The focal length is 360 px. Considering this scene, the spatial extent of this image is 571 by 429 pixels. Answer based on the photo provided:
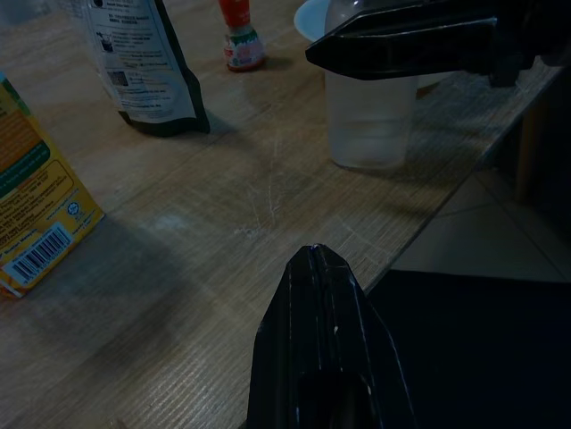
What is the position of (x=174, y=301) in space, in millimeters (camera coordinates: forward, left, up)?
(187, 60, -45)

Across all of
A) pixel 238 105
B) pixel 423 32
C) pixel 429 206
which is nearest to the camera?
pixel 423 32

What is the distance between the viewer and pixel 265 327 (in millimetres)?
79

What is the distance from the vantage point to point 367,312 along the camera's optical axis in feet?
0.246

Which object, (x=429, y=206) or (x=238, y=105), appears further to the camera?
(x=238, y=105)

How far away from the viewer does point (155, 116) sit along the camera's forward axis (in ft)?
0.898

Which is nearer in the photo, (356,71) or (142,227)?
(356,71)

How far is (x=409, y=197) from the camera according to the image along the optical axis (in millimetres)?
222

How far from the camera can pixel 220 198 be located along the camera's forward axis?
0.236 metres

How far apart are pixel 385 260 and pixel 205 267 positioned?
99 mm

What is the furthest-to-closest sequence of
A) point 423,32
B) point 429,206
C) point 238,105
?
point 238,105
point 429,206
point 423,32

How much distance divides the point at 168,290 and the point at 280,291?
0.411ft

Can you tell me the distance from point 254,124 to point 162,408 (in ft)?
0.694

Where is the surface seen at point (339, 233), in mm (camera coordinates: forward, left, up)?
(207, -30, -10)

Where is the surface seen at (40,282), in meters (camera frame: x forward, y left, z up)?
(0.201, 0.142, -0.038)

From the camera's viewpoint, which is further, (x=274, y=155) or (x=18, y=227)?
(x=274, y=155)

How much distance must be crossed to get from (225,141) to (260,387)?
0.235 metres

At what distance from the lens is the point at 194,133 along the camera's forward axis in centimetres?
29.0

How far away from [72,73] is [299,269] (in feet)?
1.416

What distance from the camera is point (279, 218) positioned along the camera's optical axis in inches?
8.64

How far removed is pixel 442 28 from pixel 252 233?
13.9cm

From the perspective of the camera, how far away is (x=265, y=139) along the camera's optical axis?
275mm

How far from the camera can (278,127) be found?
0.285 metres
